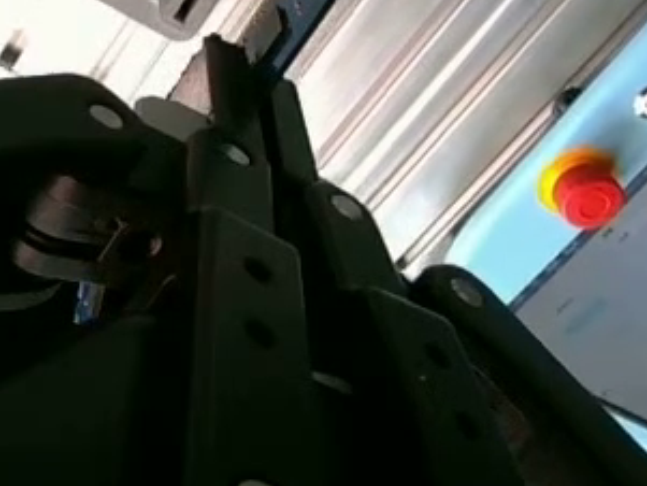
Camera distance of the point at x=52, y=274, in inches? 4.3in
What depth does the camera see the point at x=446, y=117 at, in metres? 0.431m
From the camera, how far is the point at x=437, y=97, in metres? 0.424m
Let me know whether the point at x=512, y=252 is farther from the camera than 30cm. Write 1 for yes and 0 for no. 1
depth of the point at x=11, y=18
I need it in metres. 0.362m
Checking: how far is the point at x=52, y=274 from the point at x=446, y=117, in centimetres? 34.3cm
